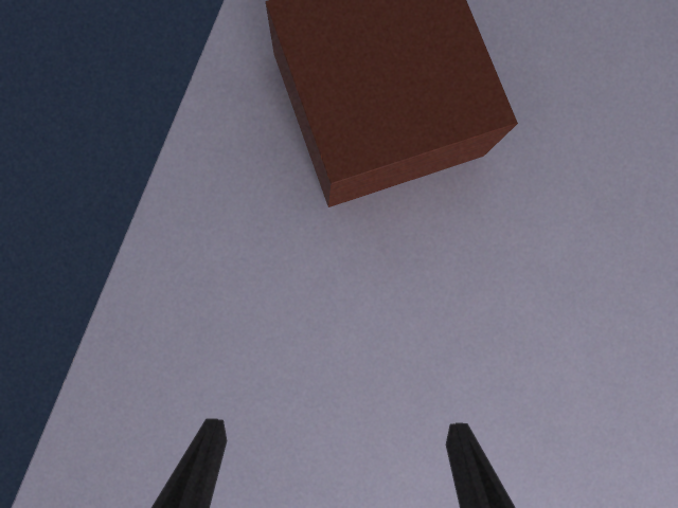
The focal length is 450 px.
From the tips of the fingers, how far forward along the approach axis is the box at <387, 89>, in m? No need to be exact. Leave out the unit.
0.31
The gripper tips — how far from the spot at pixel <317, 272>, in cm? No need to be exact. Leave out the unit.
32
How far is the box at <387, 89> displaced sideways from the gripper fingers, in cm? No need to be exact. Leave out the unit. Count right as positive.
+4
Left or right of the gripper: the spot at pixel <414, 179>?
right
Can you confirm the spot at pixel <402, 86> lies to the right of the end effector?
yes
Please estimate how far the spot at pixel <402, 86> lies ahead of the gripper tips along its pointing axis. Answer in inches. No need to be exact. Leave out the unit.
12
